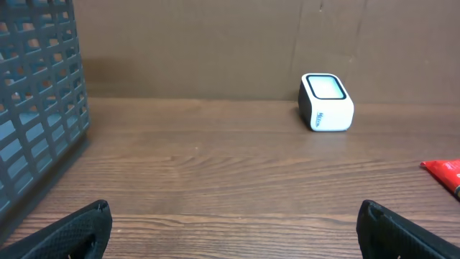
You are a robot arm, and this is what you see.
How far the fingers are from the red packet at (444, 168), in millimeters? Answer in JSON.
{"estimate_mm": 420}
